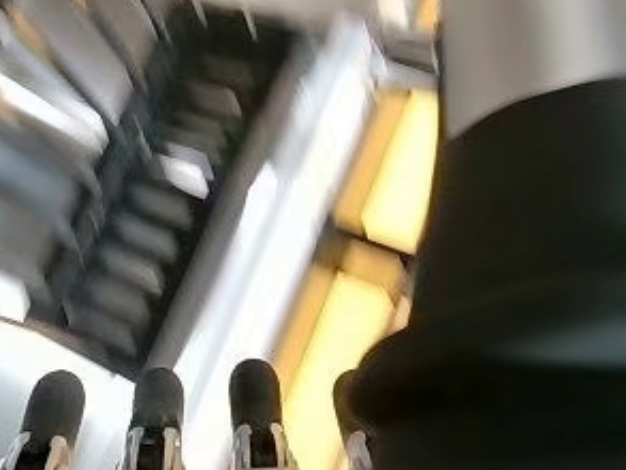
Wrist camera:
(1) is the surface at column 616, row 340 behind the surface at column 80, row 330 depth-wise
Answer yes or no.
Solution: no
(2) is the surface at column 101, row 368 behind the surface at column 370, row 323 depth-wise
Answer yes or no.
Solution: no
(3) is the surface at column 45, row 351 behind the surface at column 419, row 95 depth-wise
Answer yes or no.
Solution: no
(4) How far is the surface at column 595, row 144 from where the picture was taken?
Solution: approximately 6.2 cm
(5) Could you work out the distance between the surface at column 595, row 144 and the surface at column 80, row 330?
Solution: approximately 29.4 cm
